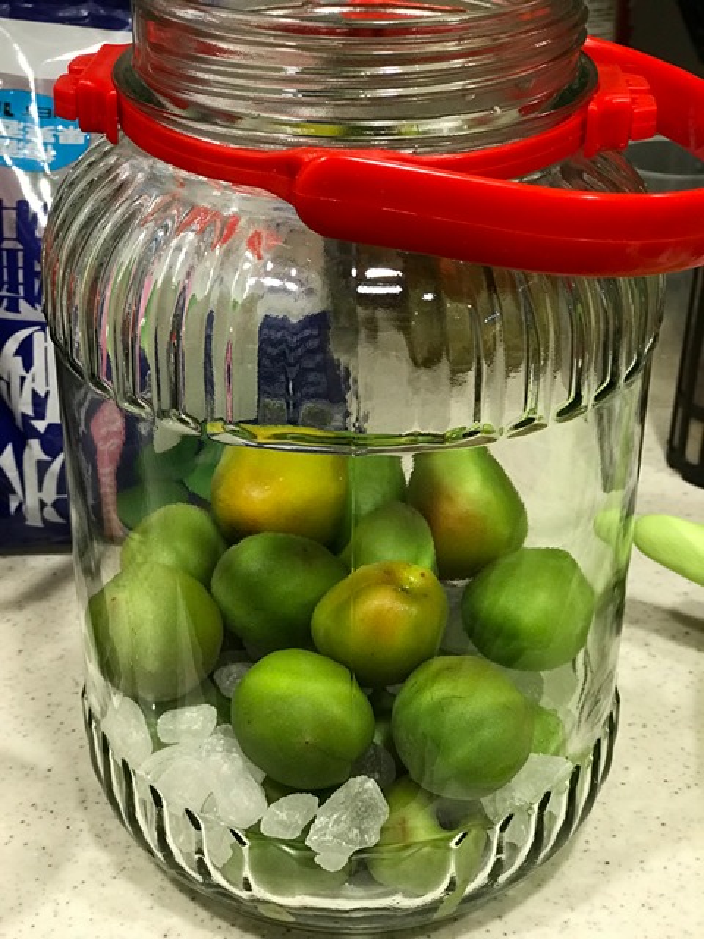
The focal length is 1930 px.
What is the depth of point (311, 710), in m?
0.557
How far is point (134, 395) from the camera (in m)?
0.575
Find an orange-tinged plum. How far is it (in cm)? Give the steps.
Location: (467, 508)
Opposite edges: (440, 451), (490, 561)
Apparent size = √((490 - 440)² + (561 - 451)²) = 121 px
Actual size ≈ 3.7 cm
Distance from the camera = focal length × actual size / apparent size = 1930 × 3.7 / 121 = 59.0 cm
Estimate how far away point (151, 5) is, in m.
0.547
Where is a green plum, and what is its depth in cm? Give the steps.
Location: (302, 719)
Opposite edges: (250, 669), (351, 766)
Apparent size = √((351 - 250)² + (766 - 669)²) = 140 px
Actual size ≈ 4.1 cm
Distance from the camera = focal length × actual size / apparent size = 1930 × 4.1 / 140 = 56.5 cm
